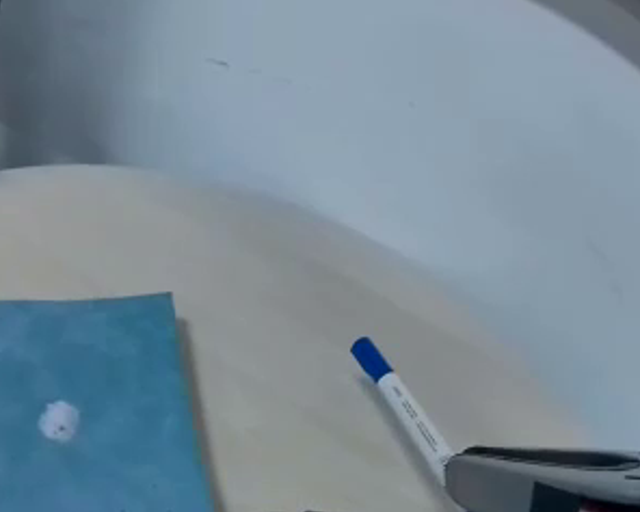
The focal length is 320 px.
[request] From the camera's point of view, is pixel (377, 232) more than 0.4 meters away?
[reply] yes
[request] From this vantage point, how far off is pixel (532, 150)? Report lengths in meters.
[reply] 0.594 meters
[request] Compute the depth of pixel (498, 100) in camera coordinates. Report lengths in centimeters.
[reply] 60.2 centimeters
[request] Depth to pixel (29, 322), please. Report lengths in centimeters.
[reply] 16.8 centimeters
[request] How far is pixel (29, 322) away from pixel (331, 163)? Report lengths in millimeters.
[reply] 658 millimeters
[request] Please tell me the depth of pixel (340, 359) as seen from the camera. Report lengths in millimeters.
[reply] 281 millimeters
